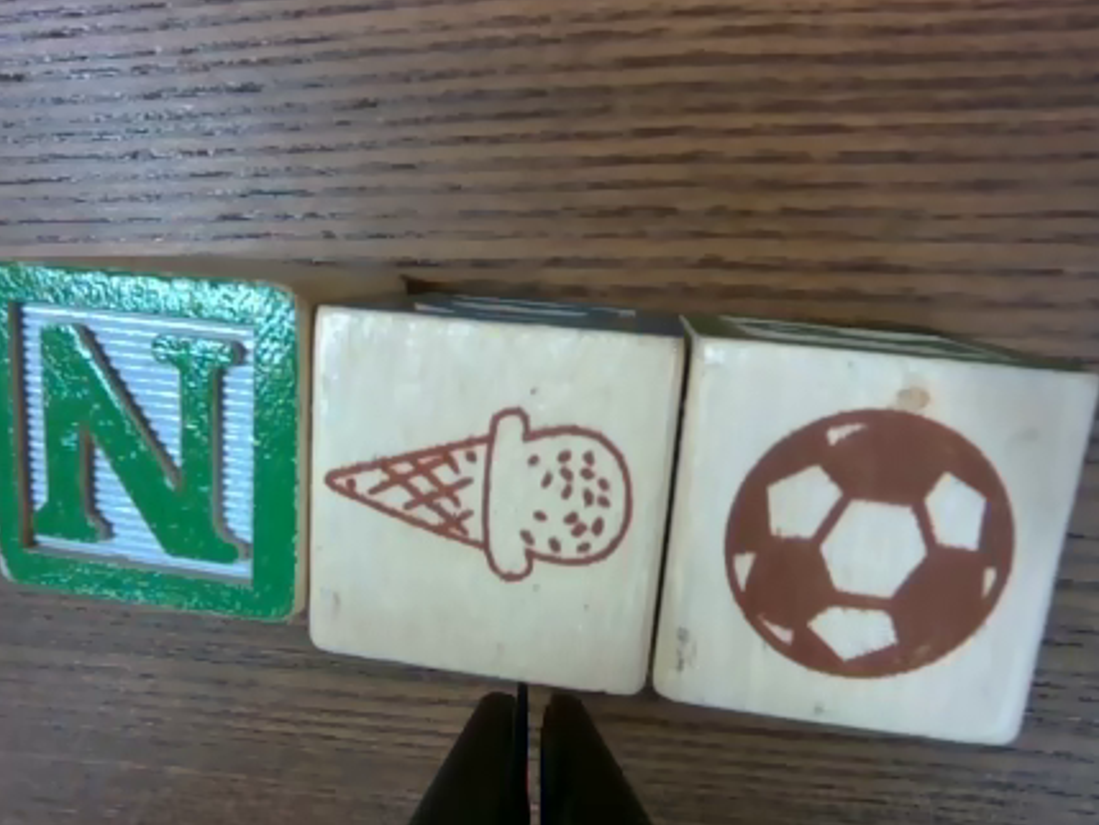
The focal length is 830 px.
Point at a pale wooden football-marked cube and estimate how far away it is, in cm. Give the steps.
Location: (879, 465)
Edges: (674, 504), (1058, 552)
Size in the image = √((1058 − 674)² + (552 − 504)²) = 387 px
Real size ≈ 2.9 cm
Distance from the camera = focal length × real size ÷ size in the image = 830 × 2.9 ÷ 387 = 6.2 cm
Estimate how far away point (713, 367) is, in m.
0.06
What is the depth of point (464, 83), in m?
0.09
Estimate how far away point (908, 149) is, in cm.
8.5
